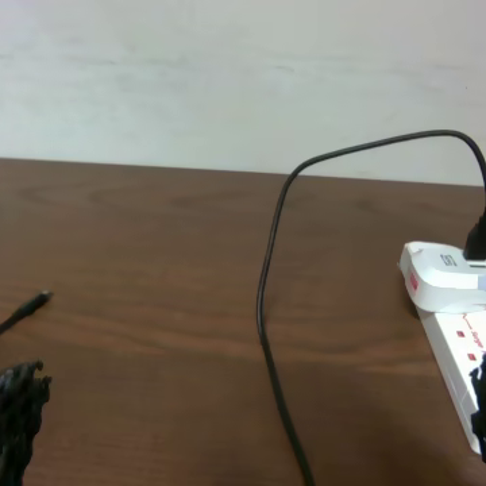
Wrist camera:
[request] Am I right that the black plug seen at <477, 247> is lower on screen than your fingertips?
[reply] no
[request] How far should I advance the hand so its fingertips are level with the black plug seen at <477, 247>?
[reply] 24.3 centimeters
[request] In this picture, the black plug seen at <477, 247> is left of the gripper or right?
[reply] right
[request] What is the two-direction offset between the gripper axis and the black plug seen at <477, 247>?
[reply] right by 18.2 centimeters; down by 7.8 centimeters
